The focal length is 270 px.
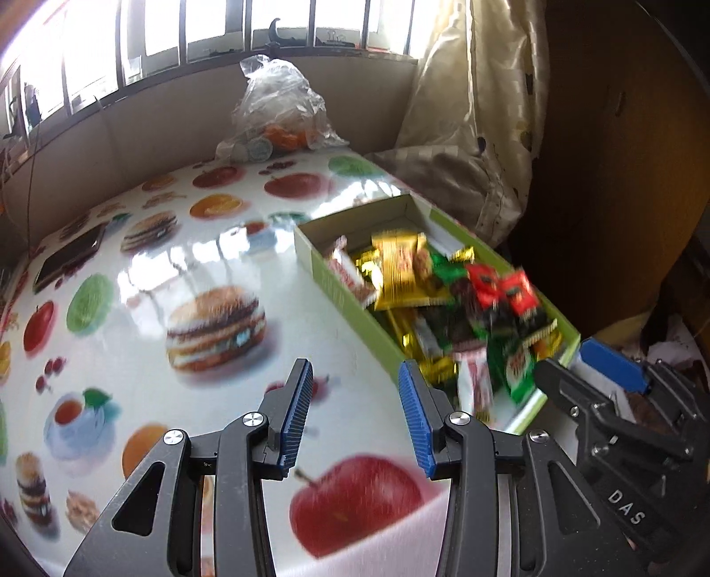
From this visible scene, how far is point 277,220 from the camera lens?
1.005ft

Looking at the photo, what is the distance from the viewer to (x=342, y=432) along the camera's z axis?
0.164m

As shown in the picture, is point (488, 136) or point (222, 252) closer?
point (222, 252)

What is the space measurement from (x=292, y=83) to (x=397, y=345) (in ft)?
1.407

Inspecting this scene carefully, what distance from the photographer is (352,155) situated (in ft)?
1.493

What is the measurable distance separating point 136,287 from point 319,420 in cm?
23.9

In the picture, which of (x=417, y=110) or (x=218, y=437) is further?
(x=417, y=110)

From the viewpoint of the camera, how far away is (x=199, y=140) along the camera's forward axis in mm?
432

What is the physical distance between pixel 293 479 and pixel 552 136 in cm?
94.9

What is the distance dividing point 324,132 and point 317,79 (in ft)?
0.711

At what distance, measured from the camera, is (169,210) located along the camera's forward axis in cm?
32.5

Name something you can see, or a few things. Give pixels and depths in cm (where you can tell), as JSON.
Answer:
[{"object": "snacks", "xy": [448, 302], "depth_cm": 21.0}, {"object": "tabletop", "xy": [147, 248], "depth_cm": 26.8}, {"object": "box", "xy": [337, 291], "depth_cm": 20.9}, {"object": "dark phone", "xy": [66, 260]}, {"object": "clear plastic bag", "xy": [278, 116]}]

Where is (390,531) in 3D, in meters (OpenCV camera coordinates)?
(0.022, 0.137, 0.116)

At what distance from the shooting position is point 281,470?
6.3 centimetres

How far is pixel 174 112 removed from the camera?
0.364 m

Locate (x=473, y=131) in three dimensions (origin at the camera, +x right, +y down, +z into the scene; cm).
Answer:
(27.9, -38.9, 50.4)

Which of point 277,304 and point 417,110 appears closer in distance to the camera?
point 277,304

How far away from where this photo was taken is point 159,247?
26.9cm
